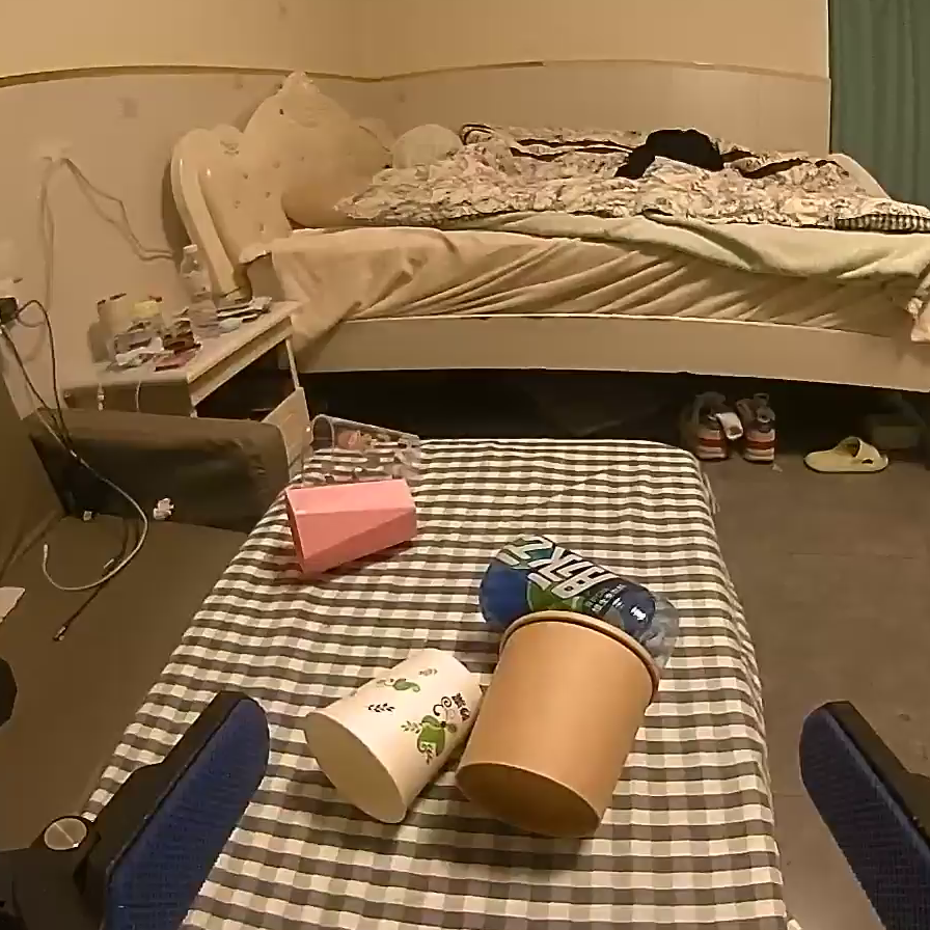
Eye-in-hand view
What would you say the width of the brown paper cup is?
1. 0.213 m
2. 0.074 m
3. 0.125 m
2.
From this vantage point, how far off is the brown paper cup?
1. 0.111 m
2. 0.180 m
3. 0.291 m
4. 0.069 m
3.
